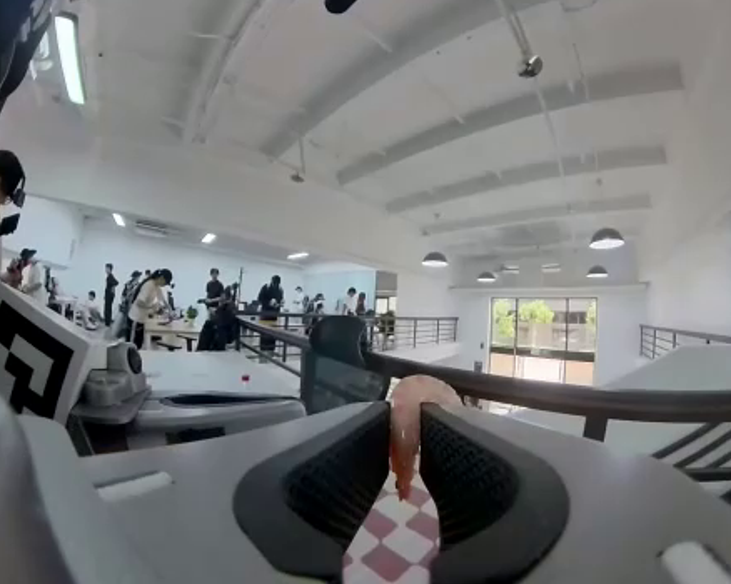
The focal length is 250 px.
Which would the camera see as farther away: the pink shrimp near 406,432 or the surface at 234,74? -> The surface at 234,74 lies farther out.
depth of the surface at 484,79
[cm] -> Around 201.5cm.
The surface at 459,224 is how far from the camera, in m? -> 5.308m or so.
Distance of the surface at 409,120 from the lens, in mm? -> Looks like 2950mm.
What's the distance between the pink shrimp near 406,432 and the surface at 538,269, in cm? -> I get 606.6cm.
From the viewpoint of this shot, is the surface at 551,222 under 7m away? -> yes
